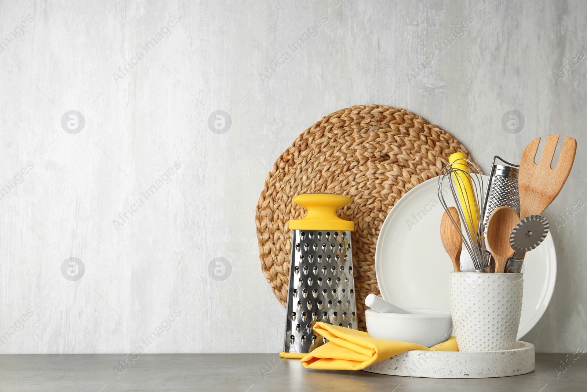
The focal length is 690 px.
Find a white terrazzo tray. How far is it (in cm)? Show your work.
Position in the image: (459, 364)
Edge pixels: (364, 370), (533, 360)
Size in the image = √((533 − 364)² + (370 − 360)²) = 169 px
Actual size ≈ 22.2 cm
Distance from the camera = focal length × actual size / size in the image = 690 × 22.2 / 169 = 90.6 cm
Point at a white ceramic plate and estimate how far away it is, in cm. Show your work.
Position in the image: (431, 264)
Edge pixels: (378, 237), (551, 294)
Size in the image = √((551 − 378)² + (294 − 237)²) = 182 px
Actual size ≈ 28.9 cm
Distance from the camera = focal length × actual size / size in the image = 690 × 28.9 / 182 = 109.6 cm
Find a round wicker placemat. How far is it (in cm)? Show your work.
Position in the image: (350, 171)
Edge pixels: (262, 263), (420, 117)
Size in the image = √((420 − 262)² + (263 − 117)²) = 215 px
Actual size ≈ 35.7 cm
Distance from the camera = focal length × actual size / size in the image = 690 × 35.7 / 215 = 114.6 cm
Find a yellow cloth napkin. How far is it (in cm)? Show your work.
Position in the image: (358, 349)
Edge pixels: (300, 361), (457, 346)
Size in the image = √((457 − 300)² + (361 − 346)²) = 158 px
Actual size ≈ 21.0 cm
Distance from the camera = focal length × actual size / size in the image = 690 × 21.0 / 158 = 91.7 cm
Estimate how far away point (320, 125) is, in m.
1.16
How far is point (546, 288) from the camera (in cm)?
107.0
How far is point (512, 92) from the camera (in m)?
1.17
